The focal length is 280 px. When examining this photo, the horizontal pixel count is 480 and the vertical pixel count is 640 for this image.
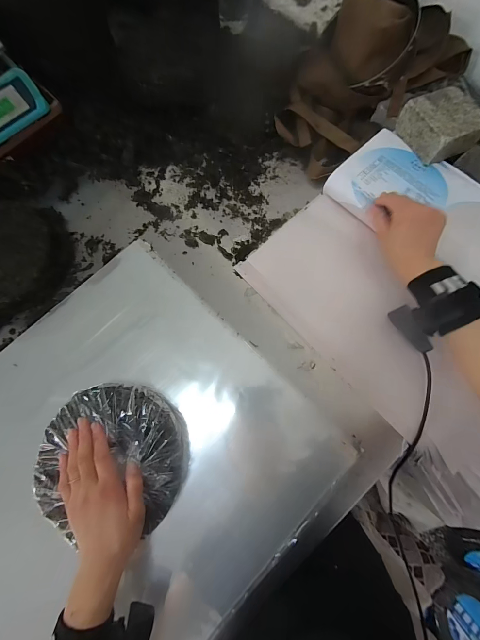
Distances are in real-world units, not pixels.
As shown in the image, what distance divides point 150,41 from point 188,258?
438mm

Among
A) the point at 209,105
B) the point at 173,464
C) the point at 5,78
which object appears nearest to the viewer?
the point at 173,464

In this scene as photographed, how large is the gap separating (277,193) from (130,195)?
28.6cm

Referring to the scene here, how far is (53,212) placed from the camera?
50.0 centimetres

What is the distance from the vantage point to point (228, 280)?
481 millimetres

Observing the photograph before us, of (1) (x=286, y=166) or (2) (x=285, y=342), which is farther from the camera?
(1) (x=286, y=166)

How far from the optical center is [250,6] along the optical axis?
1.993ft

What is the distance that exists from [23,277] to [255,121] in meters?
0.520

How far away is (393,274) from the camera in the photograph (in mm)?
406

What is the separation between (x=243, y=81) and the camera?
55.0cm

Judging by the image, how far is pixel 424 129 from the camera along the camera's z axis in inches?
17.21

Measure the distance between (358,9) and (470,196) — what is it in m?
0.378

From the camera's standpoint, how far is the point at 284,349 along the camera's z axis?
0.454 m

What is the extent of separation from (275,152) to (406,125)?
22.9 cm

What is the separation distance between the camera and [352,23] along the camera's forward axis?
0.465 m

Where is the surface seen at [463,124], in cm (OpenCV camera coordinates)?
(35.4, -31.2, 42.4)

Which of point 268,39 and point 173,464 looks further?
point 268,39

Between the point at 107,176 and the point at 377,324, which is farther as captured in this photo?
the point at 107,176

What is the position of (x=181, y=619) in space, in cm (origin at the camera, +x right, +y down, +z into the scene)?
(-7.9, 40.0, 38.7)

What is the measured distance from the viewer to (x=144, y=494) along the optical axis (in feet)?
1.189

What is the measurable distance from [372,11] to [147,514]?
847mm

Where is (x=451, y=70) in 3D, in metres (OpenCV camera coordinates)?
(0.386, -0.458, 0.485)

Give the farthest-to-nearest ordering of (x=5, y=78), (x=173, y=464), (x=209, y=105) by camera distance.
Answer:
(x=209, y=105) > (x=5, y=78) > (x=173, y=464)
